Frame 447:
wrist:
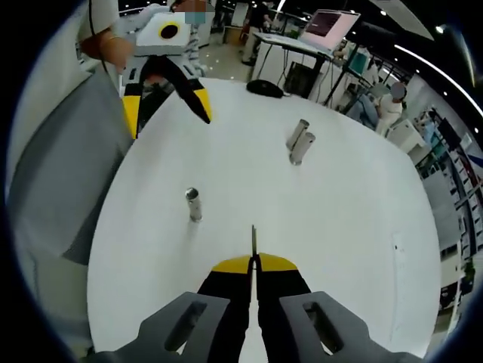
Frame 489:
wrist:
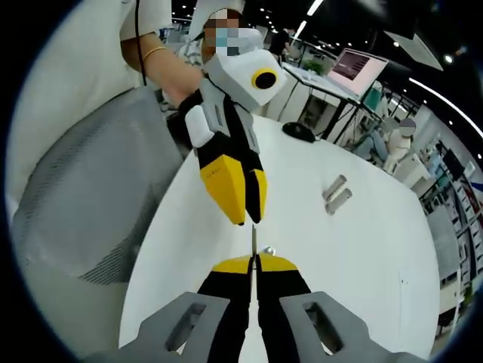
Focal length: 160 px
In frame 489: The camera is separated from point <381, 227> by 32 cm.
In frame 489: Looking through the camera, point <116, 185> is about 17 cm away.
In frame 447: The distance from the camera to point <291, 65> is 144 cm.
